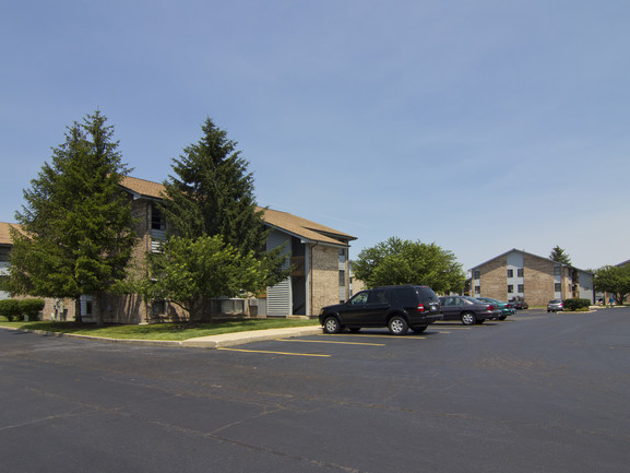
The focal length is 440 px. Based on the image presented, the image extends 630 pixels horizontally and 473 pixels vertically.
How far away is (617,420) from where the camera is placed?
5556mm

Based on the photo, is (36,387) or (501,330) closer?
(36,387)

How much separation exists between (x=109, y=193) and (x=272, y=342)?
1392 cm

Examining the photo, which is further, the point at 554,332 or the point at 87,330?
the point at 87,330

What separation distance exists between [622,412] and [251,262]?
696 inches

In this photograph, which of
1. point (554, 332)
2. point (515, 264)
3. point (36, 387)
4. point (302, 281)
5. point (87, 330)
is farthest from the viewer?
point (515, 264)

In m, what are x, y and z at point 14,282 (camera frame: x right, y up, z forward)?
(-16.90, -2.58, 24.47)

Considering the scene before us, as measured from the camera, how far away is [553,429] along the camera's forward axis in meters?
5.21

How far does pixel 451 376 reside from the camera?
8500 mm

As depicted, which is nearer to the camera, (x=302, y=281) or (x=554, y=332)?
(x=554, y=332)

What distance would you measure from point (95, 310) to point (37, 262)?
5.33 meters

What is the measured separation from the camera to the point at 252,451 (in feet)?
15.1

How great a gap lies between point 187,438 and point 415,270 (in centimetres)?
2906

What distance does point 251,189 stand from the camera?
83.8 ft

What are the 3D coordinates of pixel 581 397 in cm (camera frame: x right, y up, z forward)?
(402, -242, 679)

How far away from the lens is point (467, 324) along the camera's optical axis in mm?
23058

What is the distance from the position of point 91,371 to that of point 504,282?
249 feet

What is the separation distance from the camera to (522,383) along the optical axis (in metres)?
7.78

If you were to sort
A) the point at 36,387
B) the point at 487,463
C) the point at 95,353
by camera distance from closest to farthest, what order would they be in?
the point at 487,463 → the point at 36,387 → the point at 95,353

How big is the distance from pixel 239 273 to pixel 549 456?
1748cm

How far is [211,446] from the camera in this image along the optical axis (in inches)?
189

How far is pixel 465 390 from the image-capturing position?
729 cm

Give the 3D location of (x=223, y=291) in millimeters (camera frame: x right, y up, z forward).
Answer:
(-4335, -2580, 20783)
